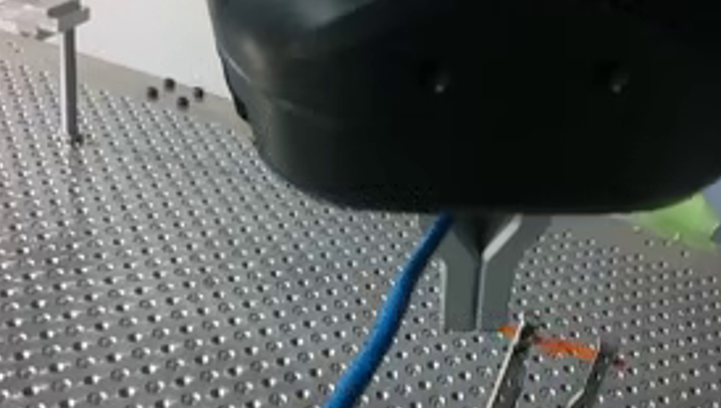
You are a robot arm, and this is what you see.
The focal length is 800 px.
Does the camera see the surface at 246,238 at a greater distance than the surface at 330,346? Yes
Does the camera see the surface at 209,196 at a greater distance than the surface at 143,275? Yes
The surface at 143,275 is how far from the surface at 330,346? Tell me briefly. About 127 mm apart.
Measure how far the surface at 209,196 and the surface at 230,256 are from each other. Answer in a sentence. I get 83 mm.
